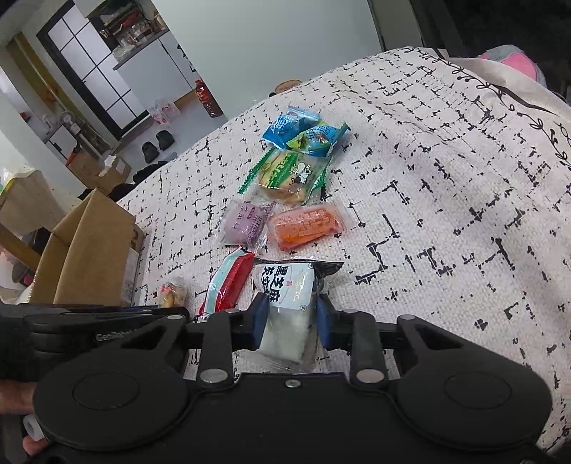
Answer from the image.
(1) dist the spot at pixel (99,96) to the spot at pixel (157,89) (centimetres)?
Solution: approx. 98.2 centimetres
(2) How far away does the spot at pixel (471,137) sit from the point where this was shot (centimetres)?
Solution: approx. 19.1 centimetres
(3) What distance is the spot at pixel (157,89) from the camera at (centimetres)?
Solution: approx. 195.4 centimetres
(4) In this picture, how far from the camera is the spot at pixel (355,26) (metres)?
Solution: approx. 1.011 metres
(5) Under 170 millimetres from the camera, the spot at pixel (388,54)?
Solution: no
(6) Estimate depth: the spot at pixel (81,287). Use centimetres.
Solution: approx. 19.9 centimetres
